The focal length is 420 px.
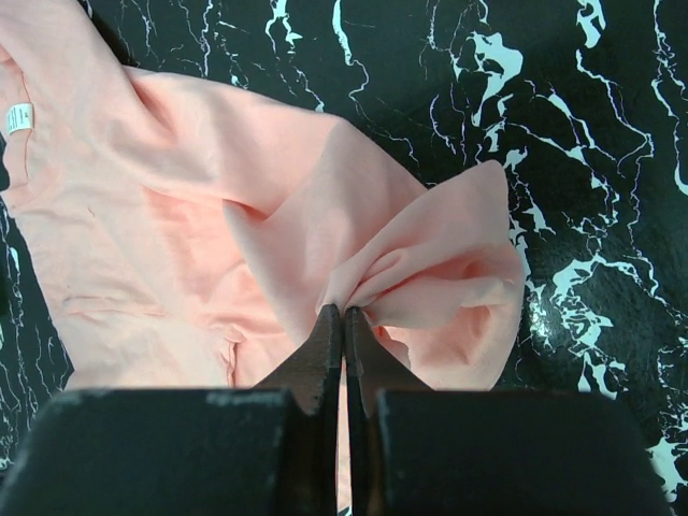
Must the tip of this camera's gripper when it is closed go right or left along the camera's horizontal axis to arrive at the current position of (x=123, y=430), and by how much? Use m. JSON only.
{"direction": "left", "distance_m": 0.016}

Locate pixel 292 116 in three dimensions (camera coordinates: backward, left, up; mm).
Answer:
(-295, 39, 103)

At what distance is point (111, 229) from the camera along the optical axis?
14.60 inches

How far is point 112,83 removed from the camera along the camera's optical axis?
33.9 cm

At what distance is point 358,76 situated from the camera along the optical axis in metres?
0.291

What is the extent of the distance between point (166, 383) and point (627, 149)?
1.249 ft

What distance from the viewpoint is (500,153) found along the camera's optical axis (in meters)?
0.259

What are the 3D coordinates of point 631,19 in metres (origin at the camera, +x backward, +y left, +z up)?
(-0.231, -0.157, 0.135)

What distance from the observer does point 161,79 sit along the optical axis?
33.4 cm

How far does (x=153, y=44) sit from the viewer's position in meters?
0.358

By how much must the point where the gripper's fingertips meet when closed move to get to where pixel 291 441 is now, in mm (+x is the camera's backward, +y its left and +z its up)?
(108, 4, 2)

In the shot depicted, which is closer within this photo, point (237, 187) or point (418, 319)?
point (418, 319)

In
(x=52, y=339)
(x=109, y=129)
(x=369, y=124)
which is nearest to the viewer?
(x=369, y=124)

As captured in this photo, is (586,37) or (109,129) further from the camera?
(109,129)

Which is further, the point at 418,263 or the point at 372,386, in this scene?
the point at 418,263

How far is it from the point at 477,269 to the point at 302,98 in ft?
0.624

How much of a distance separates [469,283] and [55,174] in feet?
1.348

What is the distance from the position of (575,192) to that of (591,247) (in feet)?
0.109

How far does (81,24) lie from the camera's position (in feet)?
1.186

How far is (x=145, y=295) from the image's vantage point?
1.210ft

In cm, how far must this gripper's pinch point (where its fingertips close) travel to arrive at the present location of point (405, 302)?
3.2

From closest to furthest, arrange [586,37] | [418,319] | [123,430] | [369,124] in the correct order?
[123,430] < [418,319] < [586,37] < [369,124]

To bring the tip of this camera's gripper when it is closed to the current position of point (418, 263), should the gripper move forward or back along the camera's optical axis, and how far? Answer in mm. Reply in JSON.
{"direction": "forward", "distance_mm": 28}

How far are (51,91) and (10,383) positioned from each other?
1.030 ft

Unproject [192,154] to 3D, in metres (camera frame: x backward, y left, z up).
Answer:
(-0.310, 0.115, 0.080)

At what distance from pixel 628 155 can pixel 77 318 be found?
0.463 meters

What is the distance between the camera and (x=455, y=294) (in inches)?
7.29
